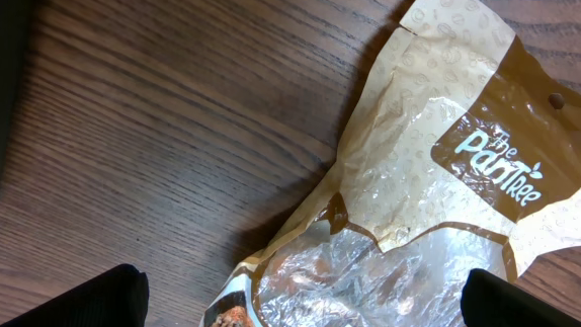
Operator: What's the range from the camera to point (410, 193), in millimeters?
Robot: I'd say 147mm.
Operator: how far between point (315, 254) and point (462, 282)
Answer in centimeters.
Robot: Roughly 7.8cm in a straight line.
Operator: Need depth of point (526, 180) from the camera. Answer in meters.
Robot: Roughly 0.142m from the viewpoint.
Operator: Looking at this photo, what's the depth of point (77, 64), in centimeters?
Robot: Its depth is about 15.8cm.
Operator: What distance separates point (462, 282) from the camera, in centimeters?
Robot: Close to 16.6cm.
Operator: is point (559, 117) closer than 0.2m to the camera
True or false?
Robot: True.
